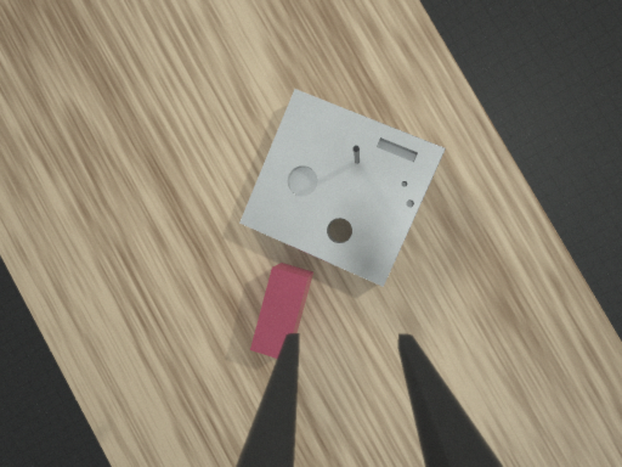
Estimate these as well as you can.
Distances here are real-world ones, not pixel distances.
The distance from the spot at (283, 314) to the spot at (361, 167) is 151 mm.
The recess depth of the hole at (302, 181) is 10 mm.
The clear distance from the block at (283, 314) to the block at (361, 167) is 18 mm.
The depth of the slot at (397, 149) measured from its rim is 11 mm.
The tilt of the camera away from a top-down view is 8 degrees.
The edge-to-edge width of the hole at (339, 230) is 23 mm.
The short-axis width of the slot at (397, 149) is 9 mm.
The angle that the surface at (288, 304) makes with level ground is 0 degrees.
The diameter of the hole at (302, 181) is 28 mm.
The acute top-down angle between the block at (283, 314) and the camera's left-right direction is 75 degrees.
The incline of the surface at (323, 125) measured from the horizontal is 0 degrees.
